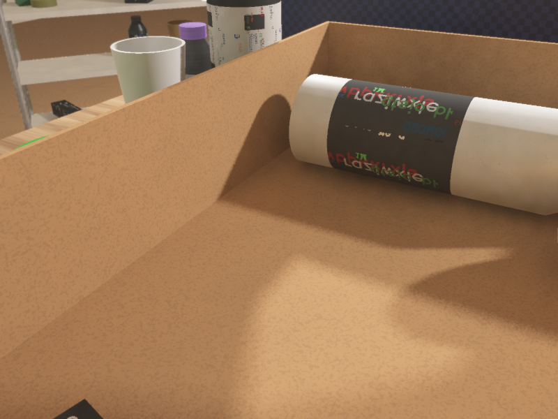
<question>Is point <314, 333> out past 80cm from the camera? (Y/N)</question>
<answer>N.</answer>
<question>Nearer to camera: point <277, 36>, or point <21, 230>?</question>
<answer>point <21, 230></answer>
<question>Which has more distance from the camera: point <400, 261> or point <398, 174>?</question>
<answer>point <398, 174></answer>
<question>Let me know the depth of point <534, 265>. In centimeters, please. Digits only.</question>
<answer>40.3</answer>
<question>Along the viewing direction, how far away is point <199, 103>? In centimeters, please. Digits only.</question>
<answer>43.8</answer>
